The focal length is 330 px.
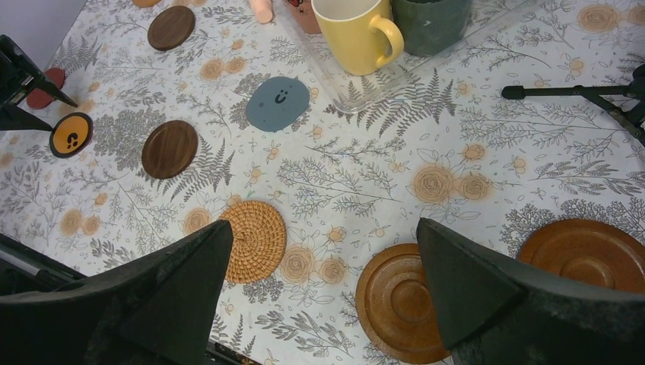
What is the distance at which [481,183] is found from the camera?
340 millimetres

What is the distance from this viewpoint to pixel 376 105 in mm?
402

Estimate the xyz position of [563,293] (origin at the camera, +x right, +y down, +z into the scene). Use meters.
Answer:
(0.047, 0.021, 0.064)

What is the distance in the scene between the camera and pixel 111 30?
60.0 centimetres

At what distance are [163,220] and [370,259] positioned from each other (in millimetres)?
277

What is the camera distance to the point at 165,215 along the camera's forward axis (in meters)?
0.43

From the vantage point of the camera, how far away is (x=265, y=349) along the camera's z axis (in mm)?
345

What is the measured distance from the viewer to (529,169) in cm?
33.2

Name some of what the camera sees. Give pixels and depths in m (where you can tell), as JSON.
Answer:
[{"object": "dark green cup", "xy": [433, 23], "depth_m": 0.346}, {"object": "clear tray", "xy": [357, 99]}]

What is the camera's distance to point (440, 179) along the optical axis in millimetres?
353

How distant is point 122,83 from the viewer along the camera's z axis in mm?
544

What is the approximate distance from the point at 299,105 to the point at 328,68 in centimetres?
6.4

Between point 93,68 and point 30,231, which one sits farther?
point 93,68

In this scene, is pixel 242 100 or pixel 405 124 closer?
pixel 405 124

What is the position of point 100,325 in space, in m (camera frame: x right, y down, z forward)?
(-0.044, 0.027, 0.064)

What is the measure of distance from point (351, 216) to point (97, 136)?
43.4 cm

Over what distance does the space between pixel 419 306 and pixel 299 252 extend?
0.453 ft
